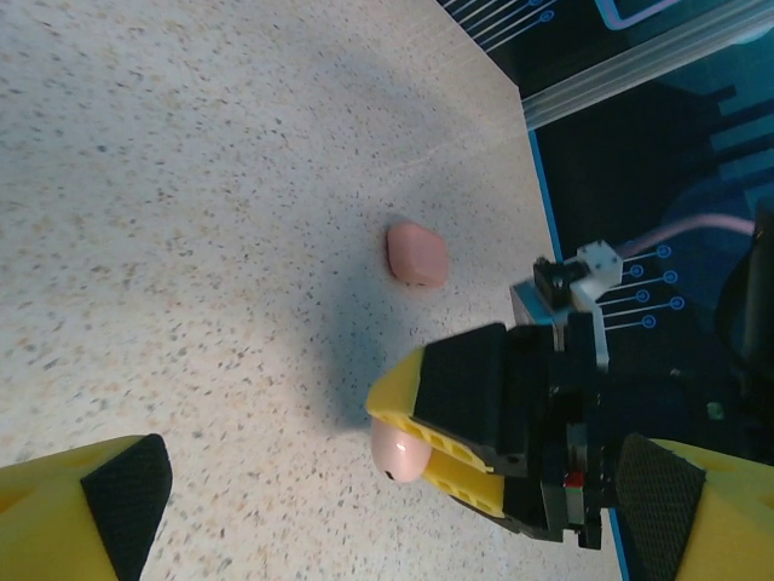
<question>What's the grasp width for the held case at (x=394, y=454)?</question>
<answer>29 millimeters</answer>
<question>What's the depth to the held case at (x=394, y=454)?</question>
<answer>216 millimeters</answer>
